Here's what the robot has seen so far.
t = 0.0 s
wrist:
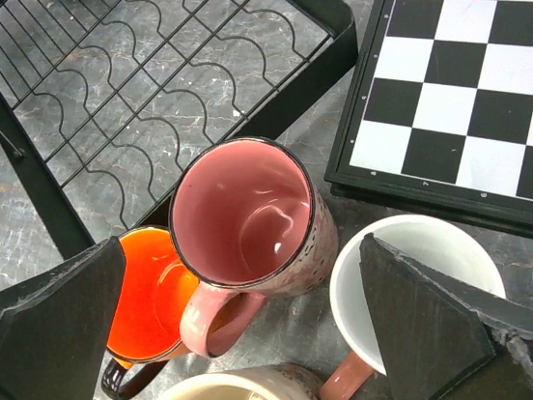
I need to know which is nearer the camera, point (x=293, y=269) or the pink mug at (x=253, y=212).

point (x=293, y=269)

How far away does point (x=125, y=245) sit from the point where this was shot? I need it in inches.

11.2 in

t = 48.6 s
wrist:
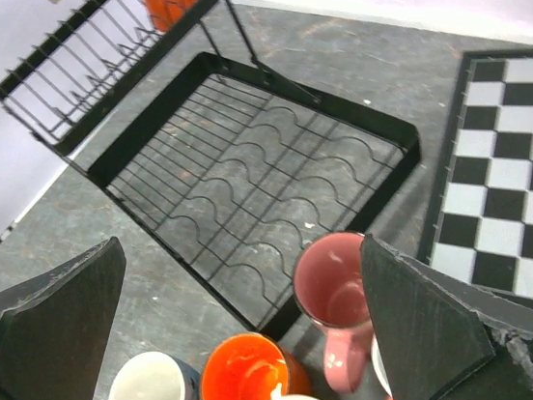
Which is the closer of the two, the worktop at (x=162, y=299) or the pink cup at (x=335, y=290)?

the pink cup

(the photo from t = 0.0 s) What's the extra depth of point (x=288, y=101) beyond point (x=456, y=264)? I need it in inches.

3.8 in

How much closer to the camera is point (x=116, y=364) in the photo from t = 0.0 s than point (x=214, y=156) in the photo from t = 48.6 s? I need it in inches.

13.6 in

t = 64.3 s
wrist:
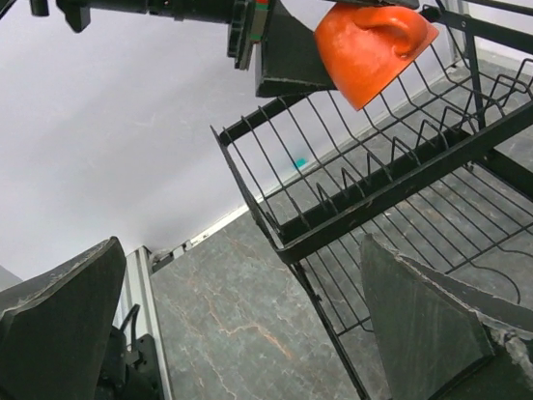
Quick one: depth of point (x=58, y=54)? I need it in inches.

22.9 in

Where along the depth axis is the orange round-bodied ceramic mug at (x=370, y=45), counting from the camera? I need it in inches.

9.3 in

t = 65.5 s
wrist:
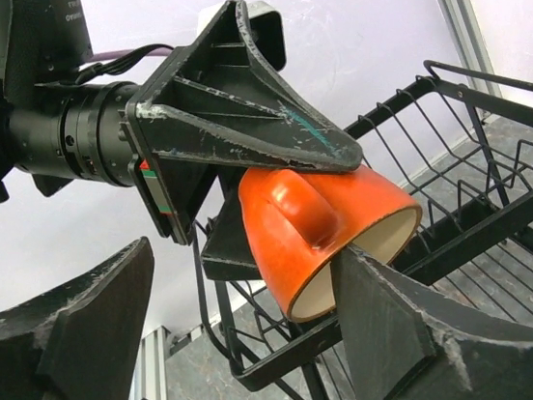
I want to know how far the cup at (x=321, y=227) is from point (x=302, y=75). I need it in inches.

22.2 in

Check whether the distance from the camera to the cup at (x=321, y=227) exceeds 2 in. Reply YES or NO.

YES

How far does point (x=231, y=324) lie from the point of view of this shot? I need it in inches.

12.2 in

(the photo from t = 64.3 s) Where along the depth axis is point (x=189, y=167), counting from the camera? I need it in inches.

29.6 in

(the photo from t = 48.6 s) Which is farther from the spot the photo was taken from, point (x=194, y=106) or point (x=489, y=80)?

point (x=194, y=106)

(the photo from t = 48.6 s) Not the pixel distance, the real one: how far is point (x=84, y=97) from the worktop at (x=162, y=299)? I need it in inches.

19.7 in

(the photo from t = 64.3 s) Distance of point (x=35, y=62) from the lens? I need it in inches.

22.7 in

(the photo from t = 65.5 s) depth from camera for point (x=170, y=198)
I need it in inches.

7.4 in

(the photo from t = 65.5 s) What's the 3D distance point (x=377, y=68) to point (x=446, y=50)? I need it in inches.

4.9 in

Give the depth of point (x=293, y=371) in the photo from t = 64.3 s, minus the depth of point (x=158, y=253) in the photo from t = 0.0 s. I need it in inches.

8.1 in

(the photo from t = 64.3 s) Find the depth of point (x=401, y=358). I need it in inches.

4.4 in

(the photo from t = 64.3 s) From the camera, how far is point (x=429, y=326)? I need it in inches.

3.7 in

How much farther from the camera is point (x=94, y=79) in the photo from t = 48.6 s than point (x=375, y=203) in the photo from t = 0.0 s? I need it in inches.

19.6 in

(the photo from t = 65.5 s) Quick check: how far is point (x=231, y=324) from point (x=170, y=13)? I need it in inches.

17.7 in

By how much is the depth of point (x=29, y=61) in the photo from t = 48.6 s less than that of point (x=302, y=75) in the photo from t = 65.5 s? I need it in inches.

6.2 in

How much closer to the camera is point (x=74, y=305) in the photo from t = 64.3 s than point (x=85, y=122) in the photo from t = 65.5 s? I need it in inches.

4.2 in

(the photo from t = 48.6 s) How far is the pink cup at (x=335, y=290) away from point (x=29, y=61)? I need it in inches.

18.0 in

